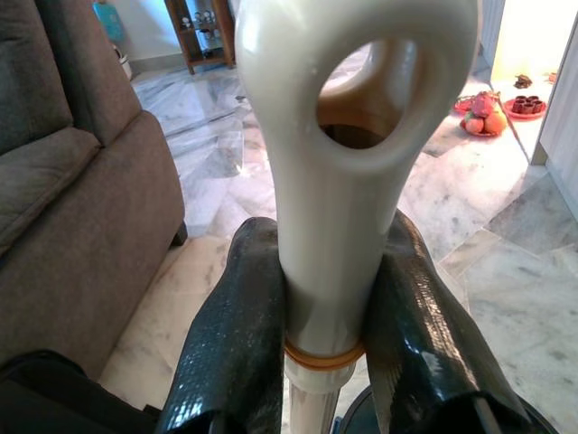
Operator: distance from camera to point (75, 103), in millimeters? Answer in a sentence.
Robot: From the viewpoint of this photo, point (75, 103) is 825 mm away.
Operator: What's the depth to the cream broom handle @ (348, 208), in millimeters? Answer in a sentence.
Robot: The estimated depth of the cream broom handle @ (348, 208) from the camera is 61 mm.
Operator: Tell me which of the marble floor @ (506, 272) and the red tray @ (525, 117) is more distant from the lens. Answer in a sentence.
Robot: Out of the marble floor @ (506, 272) and the red tray @ (525, 117), the one further from the camera is the red tray.
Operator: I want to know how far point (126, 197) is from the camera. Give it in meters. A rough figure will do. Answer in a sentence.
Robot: Relative to the camera, point (126, 197) sits at a depth of 0.88 m.
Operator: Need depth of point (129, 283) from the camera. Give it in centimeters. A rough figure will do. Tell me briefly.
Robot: The z-distance from the camera to point (129, 283) is 91 cm.
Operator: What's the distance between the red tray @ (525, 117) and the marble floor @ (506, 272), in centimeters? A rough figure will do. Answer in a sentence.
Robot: Going straight from the red tray @ (525, 117) to the marble floor @ (506, 272) covers 75 cm.
